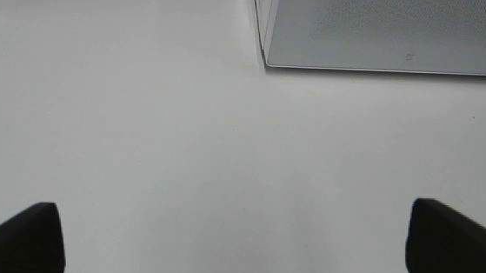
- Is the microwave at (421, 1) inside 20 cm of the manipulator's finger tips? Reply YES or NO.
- NO
